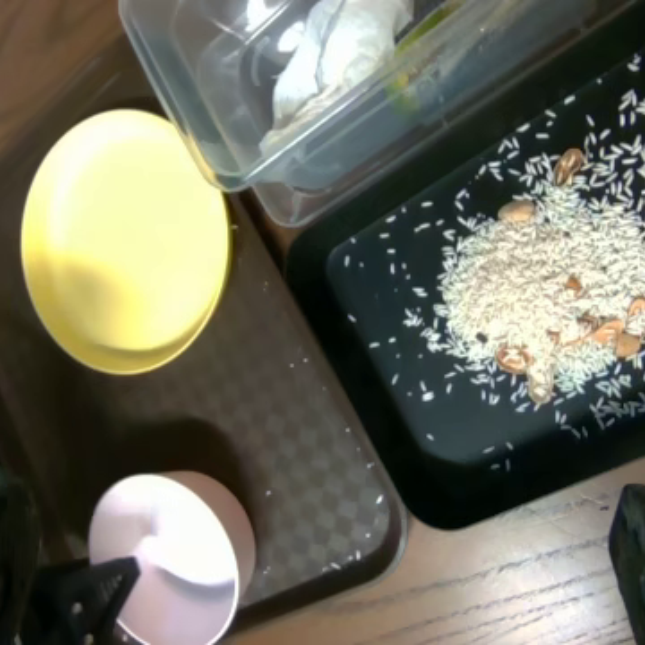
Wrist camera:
The distance from the gripper fingertips to the black tray @ [452, 484] is what?
(1) 82 centimeters (2) 27 centimeters (3) 47 centimeters
(2) 27 centimeters
